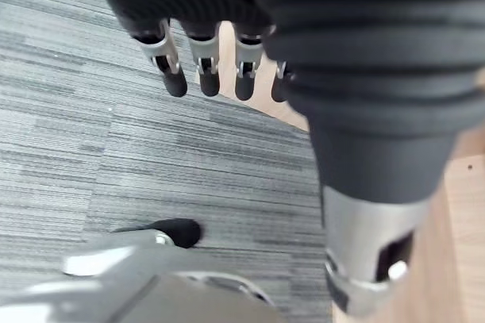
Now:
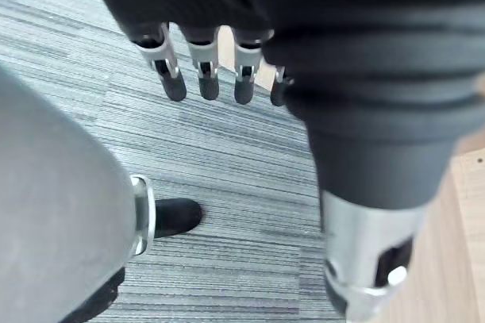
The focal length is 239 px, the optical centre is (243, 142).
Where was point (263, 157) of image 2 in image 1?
[256, 172]
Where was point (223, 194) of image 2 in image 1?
[219, 209]
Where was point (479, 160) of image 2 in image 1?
[469, 167]
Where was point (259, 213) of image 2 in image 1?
[253, 224]
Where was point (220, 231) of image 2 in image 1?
[217, 242]
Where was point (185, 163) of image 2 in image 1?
[183, 183]
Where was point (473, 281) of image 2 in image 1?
[458, 281]
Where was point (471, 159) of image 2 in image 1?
[462, 165]
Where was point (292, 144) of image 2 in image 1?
[284, 158]
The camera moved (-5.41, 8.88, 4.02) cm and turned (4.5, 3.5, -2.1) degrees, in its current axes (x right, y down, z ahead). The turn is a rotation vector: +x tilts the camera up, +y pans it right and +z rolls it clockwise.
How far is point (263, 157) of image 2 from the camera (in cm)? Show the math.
In image 1: (256, 172)
Lens distortion: small
With the camera's turn undone = (256, 172) rotated by (-4.5, -3.5, 2.1) degrees = (240, 191)
Parallax in y = 191 - 157 = 34 px
Pixels from centre = 191 - 142 = 49 px
Depth = (focal length * move down - pixels from centre * move ahead) / parallax = (239 * 8.88 - 49 * 4.02) / 34 = (2122.32 - 196.98) / 34 = 1925.34 / 34 = 56.6 cm
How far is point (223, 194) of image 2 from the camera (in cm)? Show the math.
In image 1: (219, 209)
Lens distortion: small
With the camera's turn undone = (219, 209) rotated by (-4.5, -3.5, 2.1) degrees = (200, 229)
Parallax in y = 229 - 194 = 35 px
Pixels from centre = 229 - 142 = 87 px
Depth = (focal length * move down - pixels from centre * move ahead) / parallax = (239 * 8.88 - 87 * 4.02) / 35 = (2122.32 - 349.74) / 35 = 1772.58 / 35 = 50.6 cm
